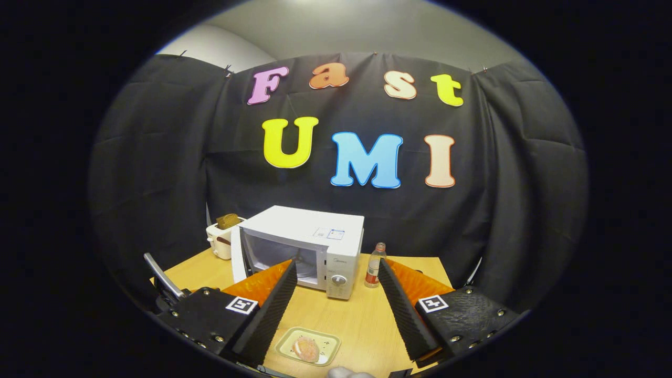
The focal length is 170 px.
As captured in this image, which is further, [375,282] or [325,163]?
[325,163]

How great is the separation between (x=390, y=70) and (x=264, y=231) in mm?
1081

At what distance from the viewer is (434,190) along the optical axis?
0.722m

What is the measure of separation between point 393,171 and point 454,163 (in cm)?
33.3

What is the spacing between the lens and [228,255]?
0.568m

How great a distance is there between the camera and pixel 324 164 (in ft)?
2.664

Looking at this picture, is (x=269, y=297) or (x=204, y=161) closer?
(x=269, y=297)

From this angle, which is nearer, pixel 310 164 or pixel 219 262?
pixel 219 262

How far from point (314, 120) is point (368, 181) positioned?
1.468 feet

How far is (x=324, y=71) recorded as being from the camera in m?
0.730

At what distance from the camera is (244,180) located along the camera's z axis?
2.911 ft

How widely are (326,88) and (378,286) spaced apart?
3.526 feet

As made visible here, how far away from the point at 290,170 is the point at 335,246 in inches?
22.29

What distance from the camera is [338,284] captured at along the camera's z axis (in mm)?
413

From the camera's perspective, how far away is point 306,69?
29.06 inches

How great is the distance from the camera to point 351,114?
2.475 ft

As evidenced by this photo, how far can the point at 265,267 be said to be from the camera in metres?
0.519

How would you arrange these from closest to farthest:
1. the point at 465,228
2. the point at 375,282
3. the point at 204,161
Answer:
the point at 375,282
the point at 465,228
the point at 204,161

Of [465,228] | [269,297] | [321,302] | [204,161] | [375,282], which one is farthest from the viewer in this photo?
[204,161]

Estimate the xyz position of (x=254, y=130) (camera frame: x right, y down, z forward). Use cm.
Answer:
(-48.1, -40.9, 82.9)

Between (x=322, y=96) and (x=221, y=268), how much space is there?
1.050 meters

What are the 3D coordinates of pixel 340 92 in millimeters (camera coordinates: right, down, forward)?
(16, -601, 741)

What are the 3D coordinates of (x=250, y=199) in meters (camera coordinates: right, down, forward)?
(-0.517, 0.048, 0.902)
